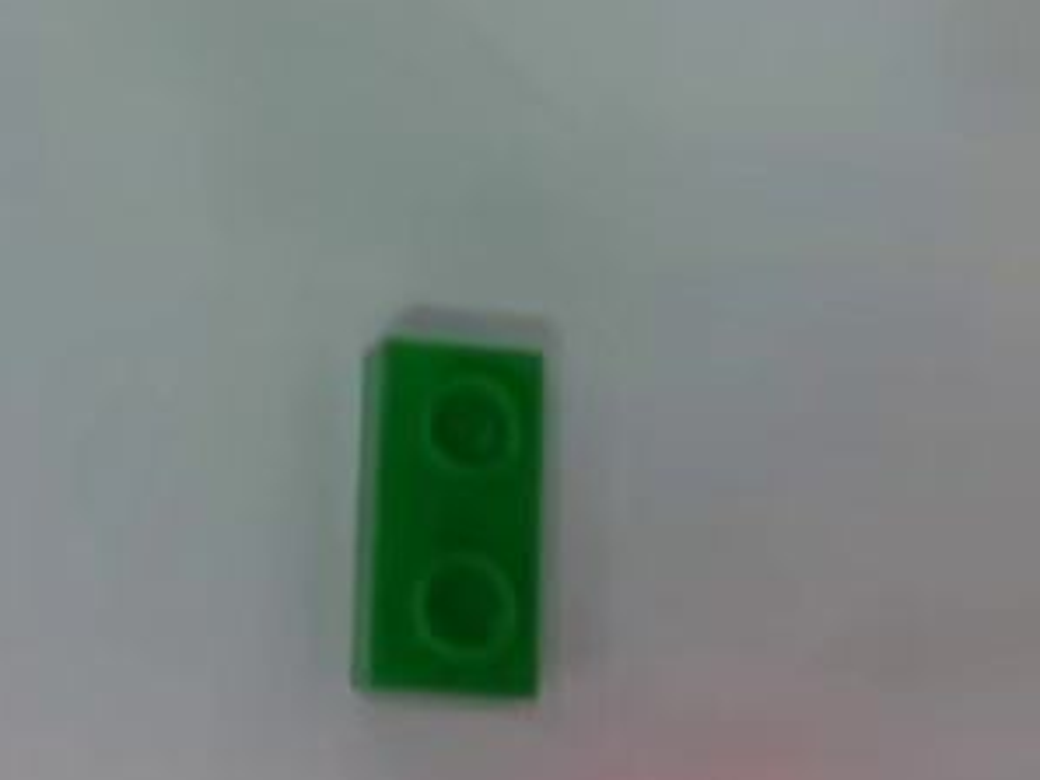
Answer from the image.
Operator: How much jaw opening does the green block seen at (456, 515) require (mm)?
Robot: Probably around 17 mm.
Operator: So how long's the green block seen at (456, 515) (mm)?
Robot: My estimate is 36 mm.
